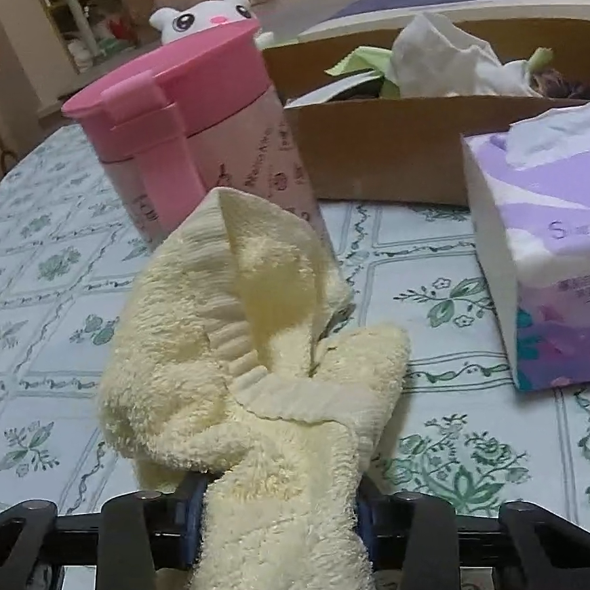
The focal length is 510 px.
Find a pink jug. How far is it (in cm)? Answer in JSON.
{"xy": [189, 117], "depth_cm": 16.6}
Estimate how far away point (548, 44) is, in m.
0.316
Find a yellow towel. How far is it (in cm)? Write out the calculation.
Position in the image: (223, 380)
Opposite edges: (101, 384), (386, 422)
Size in pixels = √((386 - 101)² + (422 - 384)²) = 288 px
Physical size ≈ 7.6 cm
Depth = focal length × physical size / size in pixels = 510 × 7.6 / 288 = 13.5 cm
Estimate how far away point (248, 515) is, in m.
0.104
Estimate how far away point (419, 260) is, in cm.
24.5
